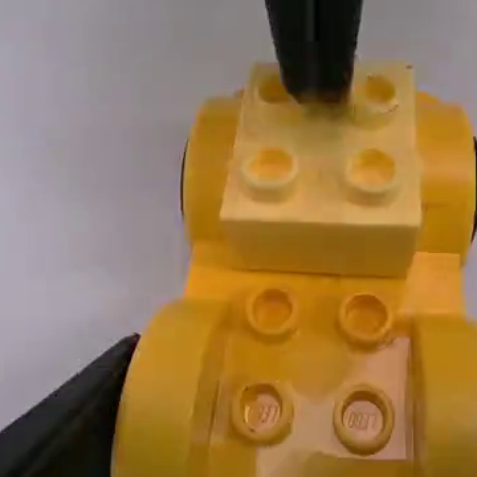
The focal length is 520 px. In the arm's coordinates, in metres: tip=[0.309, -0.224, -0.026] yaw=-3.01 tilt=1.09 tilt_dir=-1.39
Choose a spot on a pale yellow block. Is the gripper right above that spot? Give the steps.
Pale yellow block: at (322, 210)
Spot straight below the gripper: (314, 361)
Gap right in the image ≈ 0.003 m
Gap up in the image ≈ 0.017 m
Image right, in the arm's axes = (cos(yaw), sin(yaw)) = (cos(-3.01), sin(-3.01)) = (-0.991, -0.131)
Image up, in the arm's axes = (-sin(yaw), cos(yaw)) = (0.131, -0.991)
Move = gap right × image right + gap up × image up = 0.003 × (-0.991, -0.131) + 0.017 × (0.131, -0.991) = (-0.001, -0.017) m
New position = tip + move = (0.309, -0.224) + (-0.001, -0.017) = (0.308, -0.241) m
Distance to move = √((-0.001)² + (-0.017)²) = 0.017 m
Lined up (within 0.02 m)? 0.017 < 0.02, so yes
